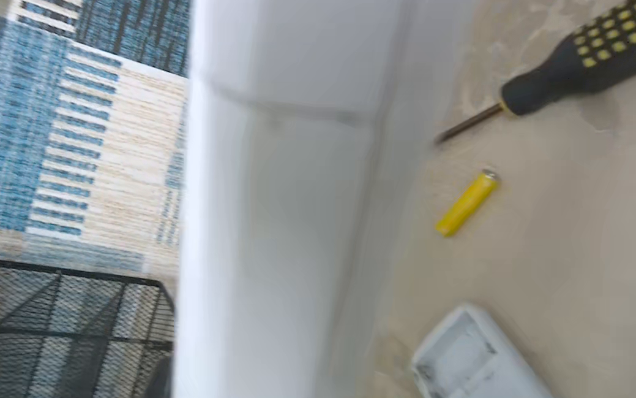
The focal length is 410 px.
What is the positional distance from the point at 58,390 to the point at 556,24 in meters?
0.570

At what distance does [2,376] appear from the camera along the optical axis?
1.401ft

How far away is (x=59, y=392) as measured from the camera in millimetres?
463

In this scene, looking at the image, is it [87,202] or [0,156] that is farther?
[87,202]

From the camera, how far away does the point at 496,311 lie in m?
0.251

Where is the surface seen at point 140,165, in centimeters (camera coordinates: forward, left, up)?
(46.9, 21.8, 3.8)

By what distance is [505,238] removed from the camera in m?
0.253

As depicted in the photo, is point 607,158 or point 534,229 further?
point 534,229

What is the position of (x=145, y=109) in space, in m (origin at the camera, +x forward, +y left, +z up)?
(0.459, 0.210, 0.101)

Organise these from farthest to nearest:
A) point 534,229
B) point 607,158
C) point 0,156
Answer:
point 0,156
point 534,229
point 607,158

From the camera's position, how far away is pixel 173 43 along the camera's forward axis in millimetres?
460

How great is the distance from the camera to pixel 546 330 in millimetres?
232

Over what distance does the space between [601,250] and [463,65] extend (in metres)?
0.126

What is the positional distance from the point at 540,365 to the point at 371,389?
11.3cm

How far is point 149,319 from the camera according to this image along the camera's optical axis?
0.474 m

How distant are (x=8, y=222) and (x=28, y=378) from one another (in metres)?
0.174

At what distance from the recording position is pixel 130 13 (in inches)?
16.84

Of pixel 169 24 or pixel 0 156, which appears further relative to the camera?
pixel 169 24

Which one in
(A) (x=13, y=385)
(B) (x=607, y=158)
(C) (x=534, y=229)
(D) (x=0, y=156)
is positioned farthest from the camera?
(A) (x=13, y=385)

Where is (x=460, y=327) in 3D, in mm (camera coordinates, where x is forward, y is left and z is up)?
(251, -69, -60)

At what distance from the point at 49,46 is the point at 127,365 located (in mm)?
371

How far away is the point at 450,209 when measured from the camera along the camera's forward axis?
28.2cm

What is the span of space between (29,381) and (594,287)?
1.739 ft
